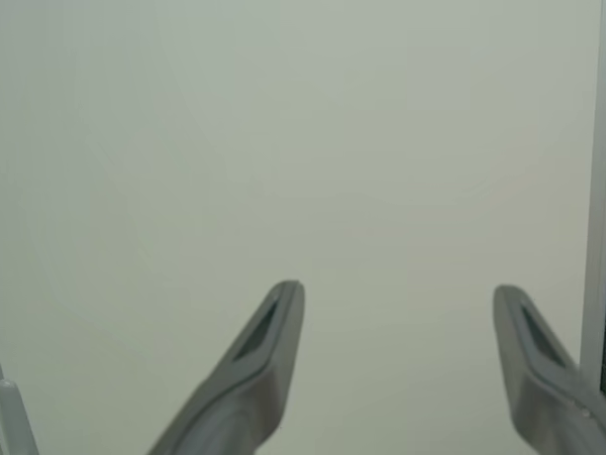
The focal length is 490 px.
Please report the distance between the lens and point (14, 296). Measure in centimetres. -> 88.0 centimetres
Tell me the distance from the camera to point (336, 162). Measure in centimetres. -> 65.8 centimetres
distance camera point (119, 174)
Measure in centimetres. -> 76.6 centimetres
Where along the depth axis is point (422, 12), counting from the camera in centimetres? -> 58.6 centimetres
